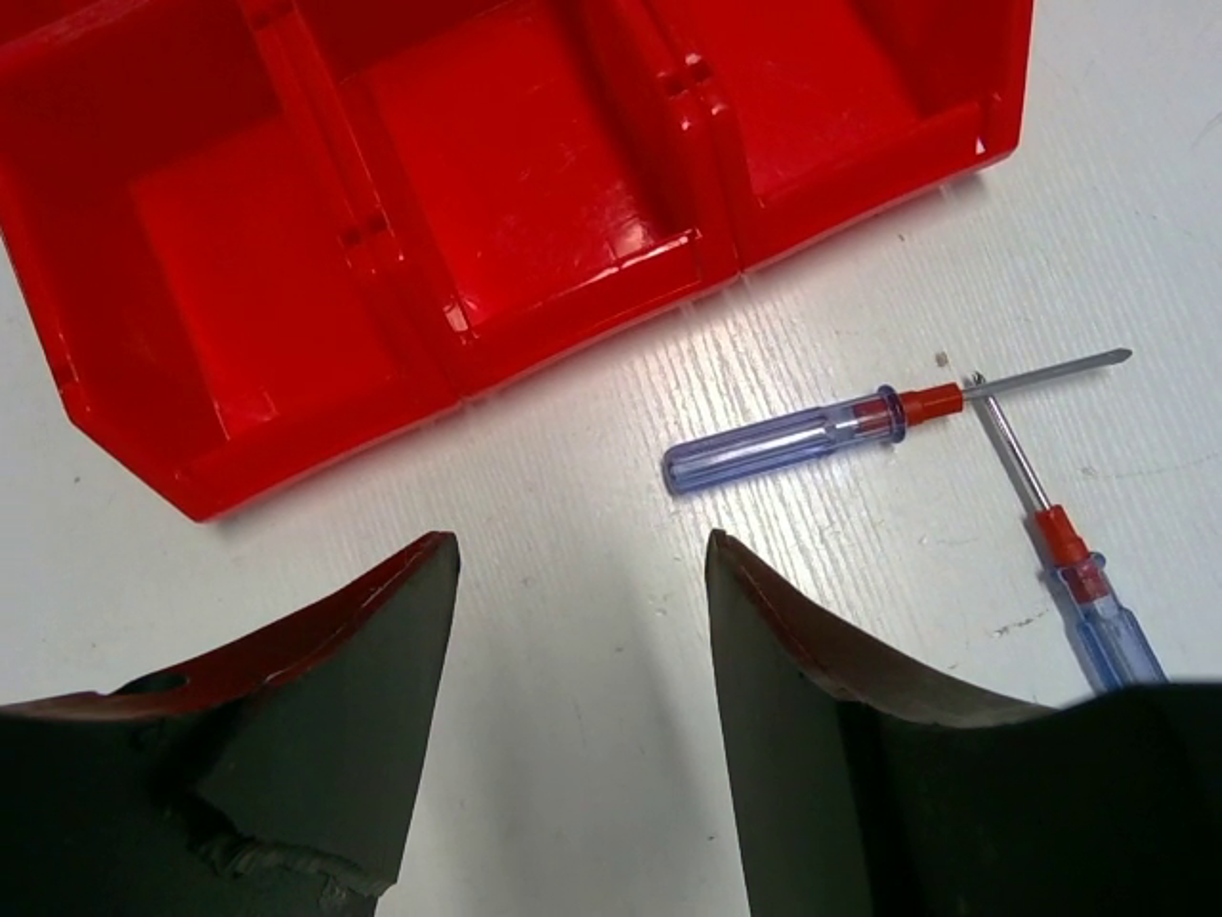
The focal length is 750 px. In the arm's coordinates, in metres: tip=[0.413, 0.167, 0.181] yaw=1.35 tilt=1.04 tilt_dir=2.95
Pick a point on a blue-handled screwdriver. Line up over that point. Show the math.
Blue-handled screwdriver: pixel (1117, 658)
Where the gripper would land: (618, 568)
Error right in the picture ≈ 0.192 m
Error up in the picture ≈ -0.034 m
Picture right, in the arm's axes = (cos(yaw), sin(yaw)) = (cos(1.35), sin(1.35)) = (0.219, 0.976)
Picture up, in the arm's axes = (-sin(yaw), cos(yaw)) = (-0.976, 0.219)
Move = error right * picture right + error up * picture up = 0.192 * (0.219, 0.976) + (-0.034) * (-0.976, 0.219) = (0.075, 0.180) m
New position = tip + move = (0.413, 0.167) + (0.075, 0.180) = (0.488, 0.347) m
Distance to move = sqrt(0.075^2 + 0.180^2) = 0.195 m
Lined up to begin with (within 0.02 m)? 0.195 >= 0.02, so no
